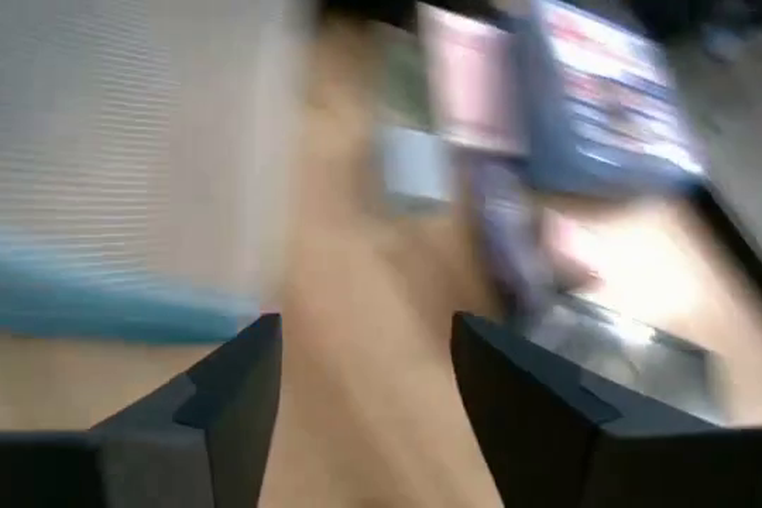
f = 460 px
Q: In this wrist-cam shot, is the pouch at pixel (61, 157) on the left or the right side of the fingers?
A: left
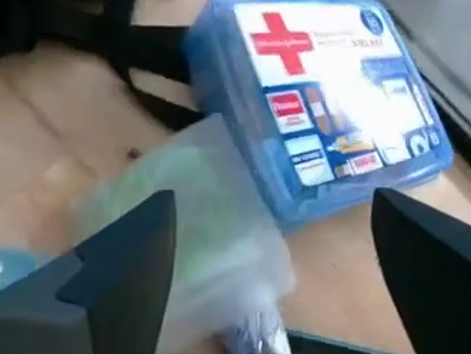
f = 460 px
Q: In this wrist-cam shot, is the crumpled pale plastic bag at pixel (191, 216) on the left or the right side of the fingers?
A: left
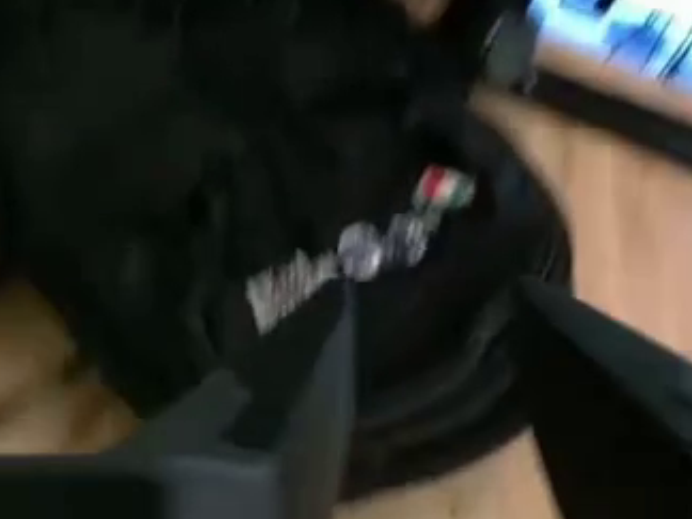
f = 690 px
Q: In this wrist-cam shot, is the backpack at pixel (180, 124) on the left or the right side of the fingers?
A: left
